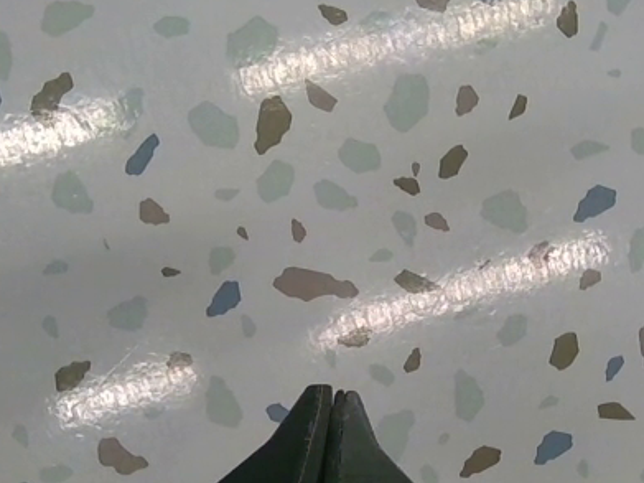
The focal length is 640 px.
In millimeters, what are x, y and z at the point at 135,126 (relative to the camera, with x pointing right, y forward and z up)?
(-64, 229, 39)

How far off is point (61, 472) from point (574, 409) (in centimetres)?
20.4

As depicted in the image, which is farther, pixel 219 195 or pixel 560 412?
pixel 560 412

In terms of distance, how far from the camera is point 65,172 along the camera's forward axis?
8.99 inches

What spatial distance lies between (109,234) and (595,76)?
0.619ft

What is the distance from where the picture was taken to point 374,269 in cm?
24.3

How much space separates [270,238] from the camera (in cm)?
23.8

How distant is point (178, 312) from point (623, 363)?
181 millimetres

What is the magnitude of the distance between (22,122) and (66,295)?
60 millimetres

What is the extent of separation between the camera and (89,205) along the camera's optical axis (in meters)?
0.23

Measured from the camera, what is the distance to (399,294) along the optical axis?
245 mm

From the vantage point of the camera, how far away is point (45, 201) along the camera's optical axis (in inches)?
9.01

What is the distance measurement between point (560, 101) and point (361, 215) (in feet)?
0.29

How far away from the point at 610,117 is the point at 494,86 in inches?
1.90

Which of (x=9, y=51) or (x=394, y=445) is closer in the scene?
(x=9, y=51)

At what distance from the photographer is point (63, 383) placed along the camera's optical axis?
0.776 feet

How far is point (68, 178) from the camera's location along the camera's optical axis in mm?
229

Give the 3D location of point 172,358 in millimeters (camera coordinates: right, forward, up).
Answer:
(-55, 239, -43)

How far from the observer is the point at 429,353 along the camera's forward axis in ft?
0.81

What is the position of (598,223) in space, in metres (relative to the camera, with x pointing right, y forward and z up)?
(0.110, 0.249, 0.007)

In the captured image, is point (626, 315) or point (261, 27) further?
point (626, 315)
